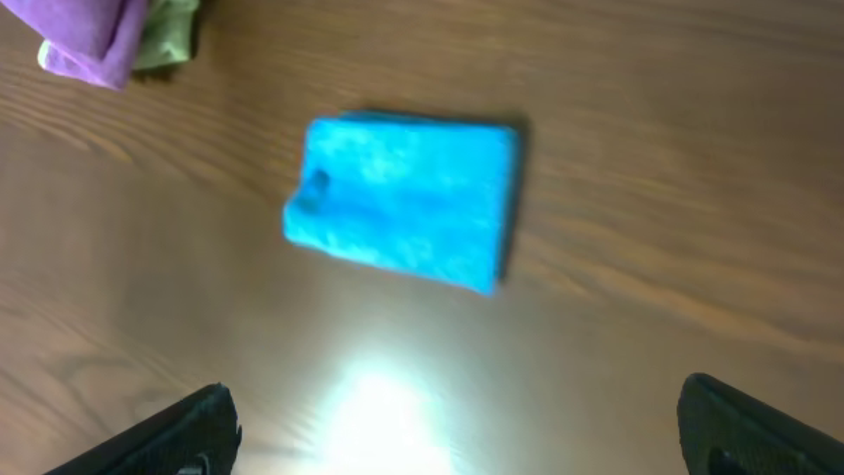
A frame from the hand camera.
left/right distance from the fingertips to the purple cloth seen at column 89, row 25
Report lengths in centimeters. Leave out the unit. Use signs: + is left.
29.1
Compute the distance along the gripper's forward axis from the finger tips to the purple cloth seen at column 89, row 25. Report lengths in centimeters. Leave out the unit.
33.3
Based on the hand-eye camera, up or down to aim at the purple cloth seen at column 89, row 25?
up
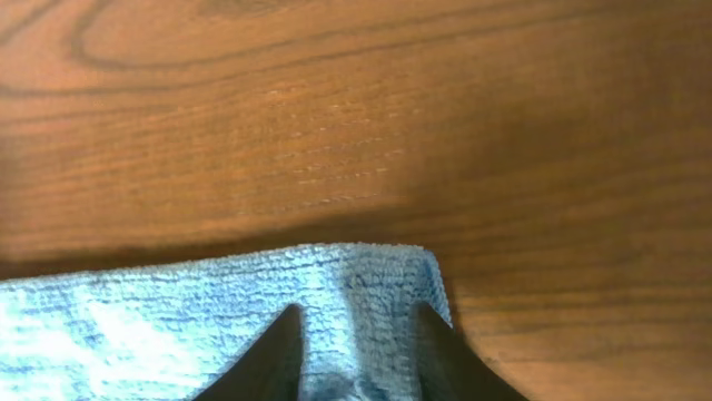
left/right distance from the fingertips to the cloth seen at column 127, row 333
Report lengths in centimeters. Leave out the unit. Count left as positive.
9.7
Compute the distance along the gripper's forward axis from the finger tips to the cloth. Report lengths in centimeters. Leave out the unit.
4.3
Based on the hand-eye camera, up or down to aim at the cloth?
down
